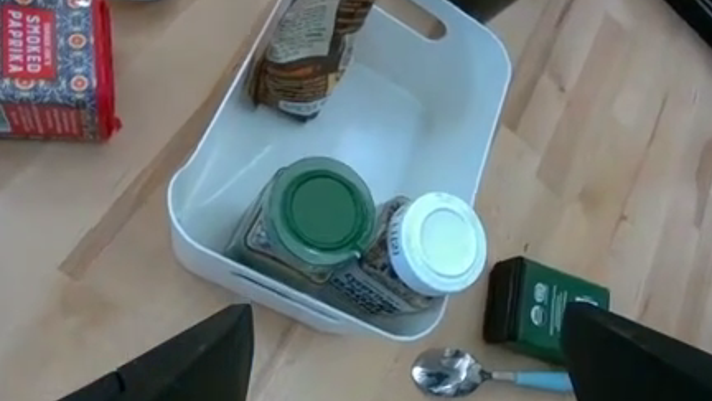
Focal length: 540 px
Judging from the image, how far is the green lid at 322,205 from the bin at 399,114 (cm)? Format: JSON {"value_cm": 18.2}
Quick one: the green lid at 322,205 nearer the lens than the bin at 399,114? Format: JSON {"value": true}
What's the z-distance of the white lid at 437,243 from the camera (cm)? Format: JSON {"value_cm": 22.7}
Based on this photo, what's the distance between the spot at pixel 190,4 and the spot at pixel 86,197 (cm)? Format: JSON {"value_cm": 13.9}
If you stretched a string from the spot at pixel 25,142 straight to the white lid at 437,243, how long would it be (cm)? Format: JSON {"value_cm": 21.7}
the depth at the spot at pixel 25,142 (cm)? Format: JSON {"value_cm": 27.7}
